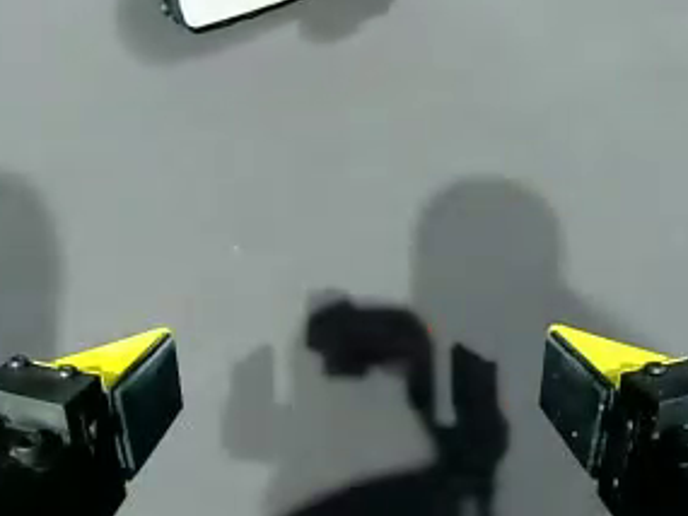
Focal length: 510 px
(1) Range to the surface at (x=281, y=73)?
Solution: ~26.4 centimetres.
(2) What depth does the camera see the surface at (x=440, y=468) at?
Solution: ~23.5 centimetres.
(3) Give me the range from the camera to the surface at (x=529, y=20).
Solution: ~24.9 centimetres.
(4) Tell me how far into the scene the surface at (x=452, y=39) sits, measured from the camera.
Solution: ~25.4 centimetres.
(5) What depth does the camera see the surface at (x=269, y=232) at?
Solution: ~25.6 centimetres.
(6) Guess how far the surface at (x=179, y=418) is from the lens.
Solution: ~25.3 centimetres.
